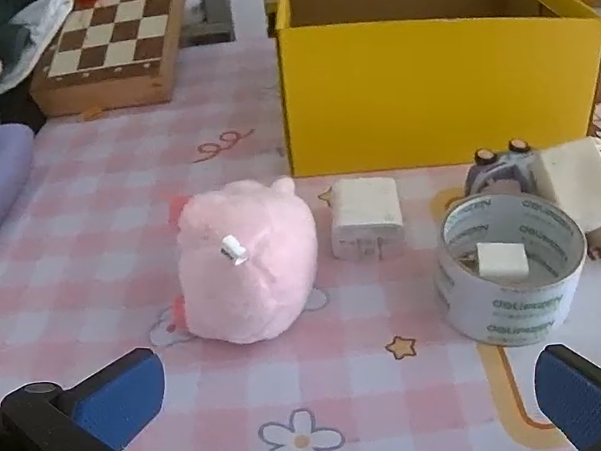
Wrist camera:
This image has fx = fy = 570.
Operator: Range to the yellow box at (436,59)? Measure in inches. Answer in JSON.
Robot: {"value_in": 14.9}
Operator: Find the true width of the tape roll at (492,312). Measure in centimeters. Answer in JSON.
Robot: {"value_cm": 7.5}
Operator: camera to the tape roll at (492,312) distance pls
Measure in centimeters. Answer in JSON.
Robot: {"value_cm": 28.4}
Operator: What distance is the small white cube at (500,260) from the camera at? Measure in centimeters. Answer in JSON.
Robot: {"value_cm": 31.5}
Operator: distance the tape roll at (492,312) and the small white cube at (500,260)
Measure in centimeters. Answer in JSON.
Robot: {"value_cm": 4.1}
